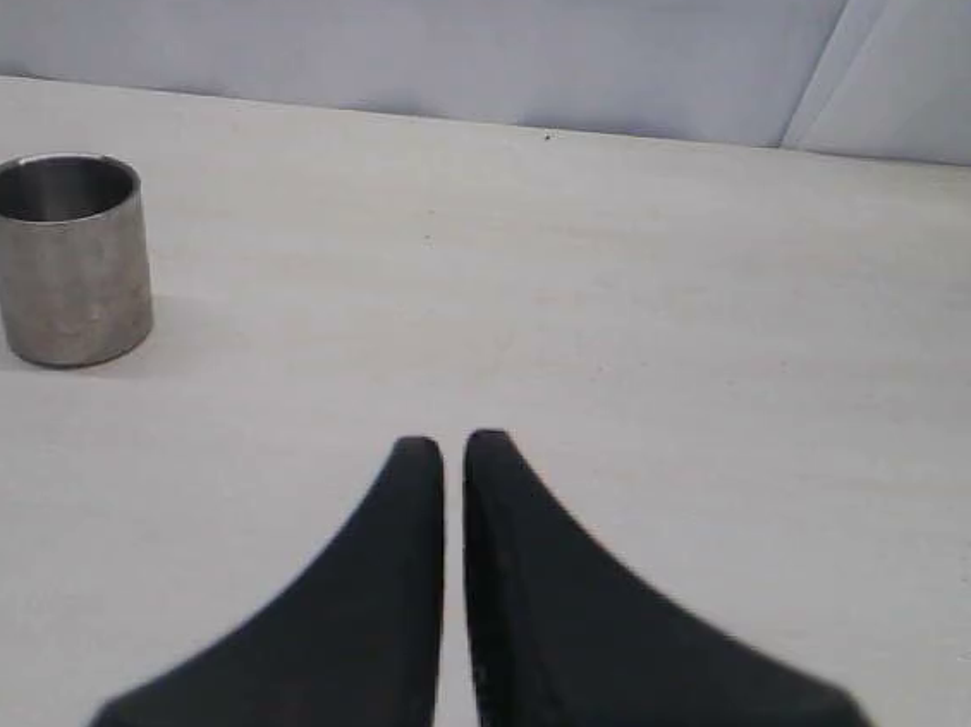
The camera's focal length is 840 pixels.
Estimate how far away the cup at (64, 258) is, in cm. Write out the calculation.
Physical span ~ 10.3 cm
Edge pixels: (52, 155), (78, 365)
Span in pixels = sqrt((78 - 52)**2 + (365 - 155)**2) = 212 px
Depth = focal length * physical span / span in pixels = 840 * 10.3 / 212 = 40.8 cm
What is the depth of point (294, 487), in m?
0.35
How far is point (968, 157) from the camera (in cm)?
69.7
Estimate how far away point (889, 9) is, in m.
0.62
